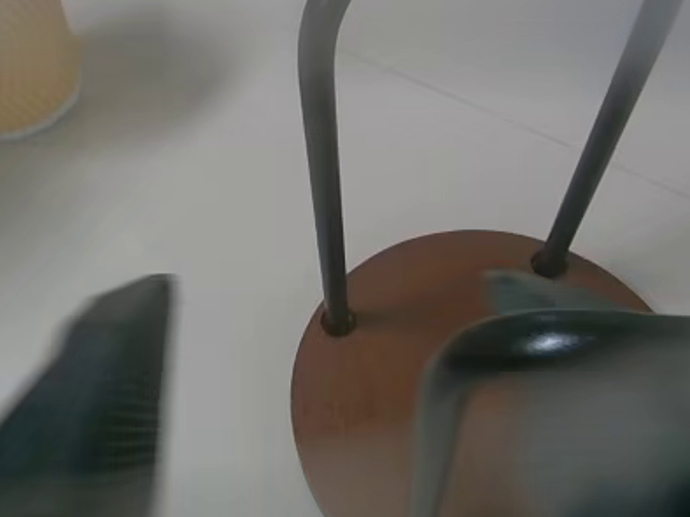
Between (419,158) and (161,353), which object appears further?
(419,158)

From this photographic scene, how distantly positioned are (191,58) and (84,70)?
0.046 meters

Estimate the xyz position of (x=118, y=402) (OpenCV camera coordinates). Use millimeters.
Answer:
(-23, 15, 69)

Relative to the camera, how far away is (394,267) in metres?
0.214

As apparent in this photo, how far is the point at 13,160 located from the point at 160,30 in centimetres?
8.6

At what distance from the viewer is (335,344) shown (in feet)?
0.658

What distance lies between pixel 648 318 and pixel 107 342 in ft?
0.197

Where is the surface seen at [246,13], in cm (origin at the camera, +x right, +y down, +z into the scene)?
(-4.3, -10.7, 29.4)

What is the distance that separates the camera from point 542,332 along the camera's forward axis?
7.8 cm

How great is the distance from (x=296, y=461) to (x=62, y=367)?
0.420 ft

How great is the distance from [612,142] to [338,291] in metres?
0.072

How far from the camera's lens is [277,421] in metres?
0.195

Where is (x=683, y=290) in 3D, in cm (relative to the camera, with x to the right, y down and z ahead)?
(10.2, 0.9, 22.2)

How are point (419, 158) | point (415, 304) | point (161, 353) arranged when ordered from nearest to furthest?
1. point (161, 353)
2. point (415, 304)
3. point (419, 158)

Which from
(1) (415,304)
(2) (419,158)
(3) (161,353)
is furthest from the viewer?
(2) (419,158)

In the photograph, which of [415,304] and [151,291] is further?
[415,304]

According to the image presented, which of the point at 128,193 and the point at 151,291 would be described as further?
the point at 128,193

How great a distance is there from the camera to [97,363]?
71mm

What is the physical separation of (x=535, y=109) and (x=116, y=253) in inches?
6.29

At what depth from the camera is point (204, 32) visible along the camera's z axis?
289 millimetres

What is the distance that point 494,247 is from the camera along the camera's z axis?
0.716 ft

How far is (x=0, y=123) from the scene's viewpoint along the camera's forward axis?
0.831 ft

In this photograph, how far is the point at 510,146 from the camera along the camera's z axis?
0.252 meters
